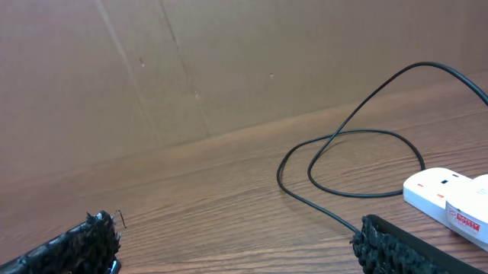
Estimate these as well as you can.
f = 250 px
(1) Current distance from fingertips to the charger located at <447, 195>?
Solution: roughly 0.285 meters
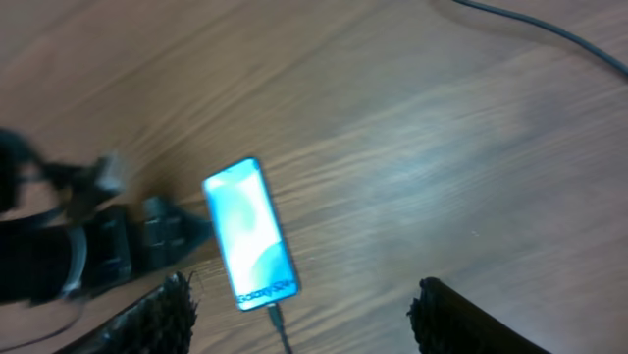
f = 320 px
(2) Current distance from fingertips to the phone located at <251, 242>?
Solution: roughly 0.270 meters
